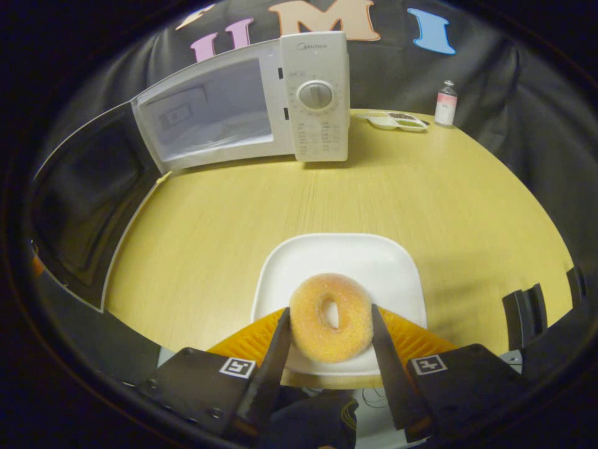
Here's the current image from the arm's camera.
The plate seen at (341, 255) from the doughnut seen at (331, 317), distance, in cm? Answer in a sentence. -> The distance is about 6.9 centimetres.
From the viewpoint of this shot, is the spot at pixel (225, 234) under 10 centimetres away? -> No
Which has the larger depth value, the doughnut seen at (331, 317) or the plate seen at (341, 255)? Tell me briefly. -> The plate.
